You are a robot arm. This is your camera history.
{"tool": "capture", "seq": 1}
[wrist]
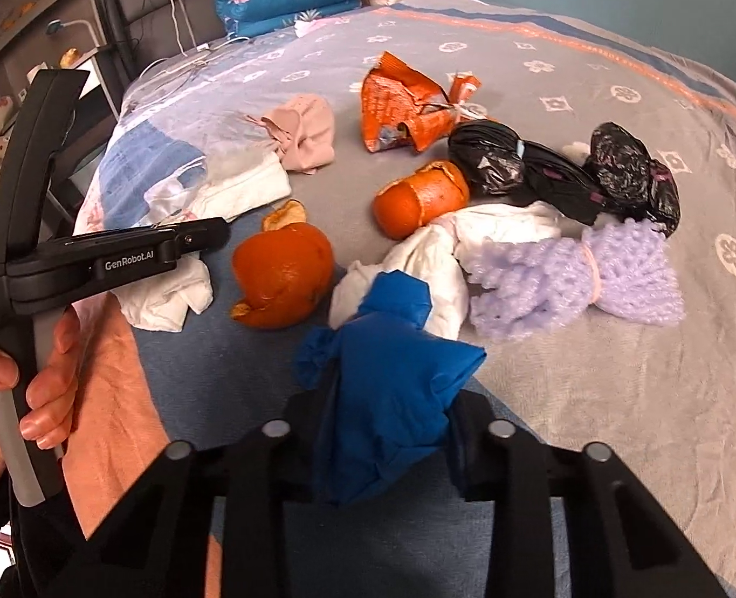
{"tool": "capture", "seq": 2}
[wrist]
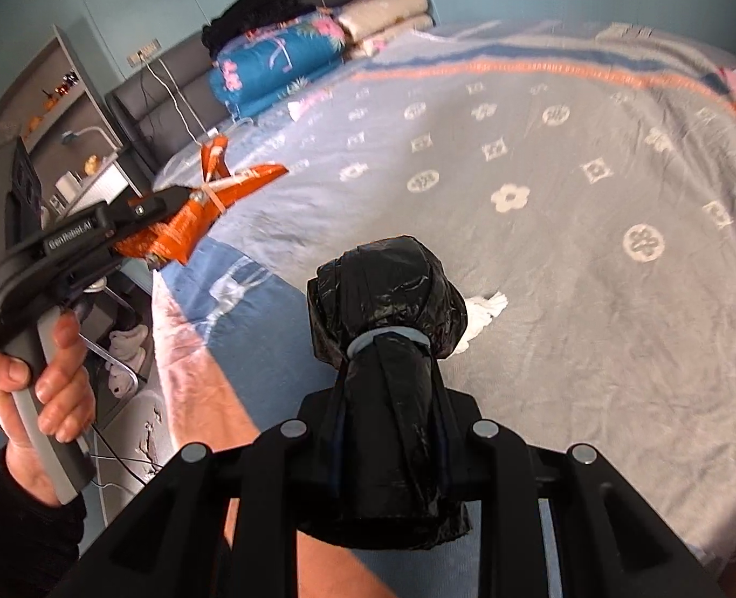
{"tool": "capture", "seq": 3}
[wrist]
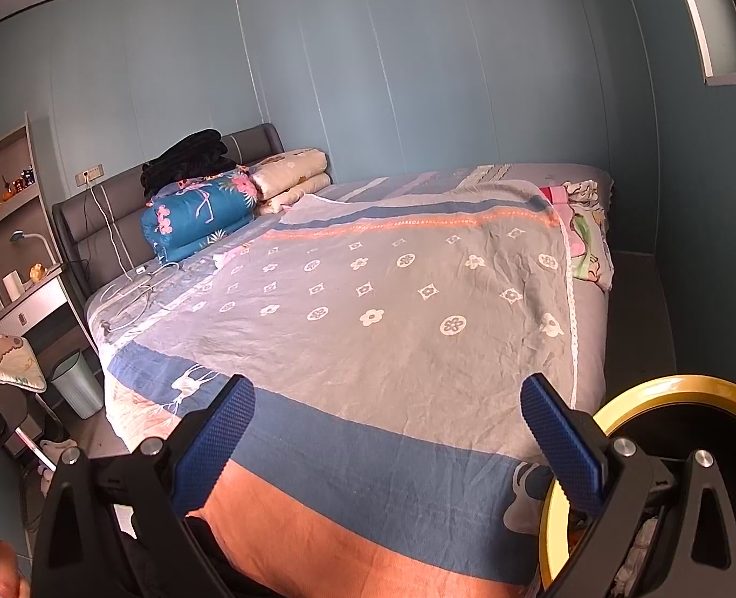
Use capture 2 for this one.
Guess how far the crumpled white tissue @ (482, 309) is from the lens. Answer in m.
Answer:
~0.269 metres
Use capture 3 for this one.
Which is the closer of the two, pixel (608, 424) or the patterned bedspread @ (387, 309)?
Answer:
Pixel (608, 424)
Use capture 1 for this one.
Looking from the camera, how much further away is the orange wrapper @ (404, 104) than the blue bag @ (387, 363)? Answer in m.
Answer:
~0.124 metres
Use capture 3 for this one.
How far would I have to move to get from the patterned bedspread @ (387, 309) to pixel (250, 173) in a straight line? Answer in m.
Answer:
~1.595 metres
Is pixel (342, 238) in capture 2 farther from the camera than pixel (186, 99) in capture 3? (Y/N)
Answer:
N
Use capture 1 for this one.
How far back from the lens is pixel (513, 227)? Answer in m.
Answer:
~0.150 metres
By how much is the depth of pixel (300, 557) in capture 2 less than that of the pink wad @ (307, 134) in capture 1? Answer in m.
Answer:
0.060 metres
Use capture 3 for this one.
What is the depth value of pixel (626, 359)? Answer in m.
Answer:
~0.847 metres
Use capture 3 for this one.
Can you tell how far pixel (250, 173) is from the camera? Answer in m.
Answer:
~1.802 metres
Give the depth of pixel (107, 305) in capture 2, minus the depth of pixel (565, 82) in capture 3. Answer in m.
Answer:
0.206 metres
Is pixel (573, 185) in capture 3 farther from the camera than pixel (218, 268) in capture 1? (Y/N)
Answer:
Y
